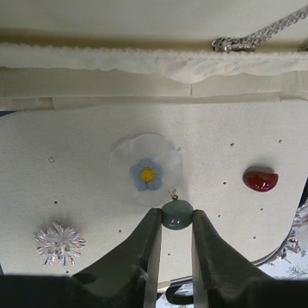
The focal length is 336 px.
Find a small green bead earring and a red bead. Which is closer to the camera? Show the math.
Small green bead earring: pixel (177, 215), depth: about 13.9 cm
Red bead: pixel (260, 180), depth: about 16.1 cm
Depths: 13.9 < 16.1
Answer: small green bead earring
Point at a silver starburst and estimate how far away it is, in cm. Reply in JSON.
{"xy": [59, 242], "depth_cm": 14.6}
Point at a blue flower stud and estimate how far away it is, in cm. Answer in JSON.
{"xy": [149, 173], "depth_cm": 14.2}
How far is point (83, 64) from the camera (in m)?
0.106
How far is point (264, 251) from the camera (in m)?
0.202
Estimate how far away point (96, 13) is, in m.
0.078
